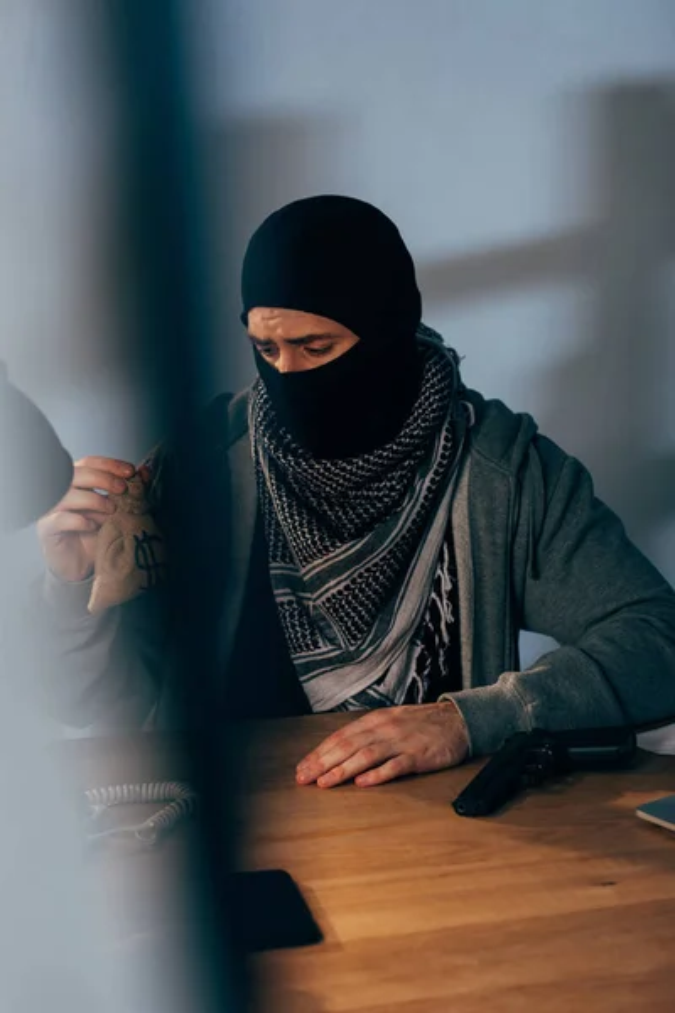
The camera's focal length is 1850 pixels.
**Question:** Please compute the straight-line distance between the black knit mask seen at column 346, row 294 and the black and white patterned scarf seen at column 358, row 541. Answer in a sentence.
**Answer:** The black knit mask seen at column 346, row 294 and the black and white patterned scarf seen at column 358, row 541 are 1.0 feet apart.

**Question:** What's the distance from my viewpoint to the black smartphone? Answer in a sentence.
**Answer:** From the lens, the black smartphone is about 4.6 feet away.

**Question:** Work out how far the black knit mask is from the camera's viewpoint. Answer in a sentence.
**Answer:** The z-distance from the camera to the black knit mask is 6.5 feet.

**Question:** distance from camera to the black and white patterned scarf seen at column 358, row 541? Answer in a sentence.
**Answer:** The depth of the black and white patterned scarf seen at column 358, row 541 is 7.0 feet.

**Question:** Camera-to-small cloth money bag range? Answer in a sentence.
**Answer:** The photo places the small cloth money bag at a depth of 5.2 feet.

**Question:** At what distance from the camera does the spot at pixel column 669, row 171 appear? Answer in a sentence.
**Answer:** The range from the camera to the spot at pixel column 669, row 171 is 9.6 feet.

**Question:** Compute the depth of the spot at pixel column 638, row 635 in camera coordinates. Answer in a sentence.
**Answer:** The distance between the lens and the spot at pixel column 638, row 635 is 6.4 feet.

**Question:** Can you tell how far the spot at pixel column 530, row 718 is from the camera? Answer in a sentence.
**Answer:** Measured from the camera, the spot at pixel column 530, row 718 is 5.9 feet away.

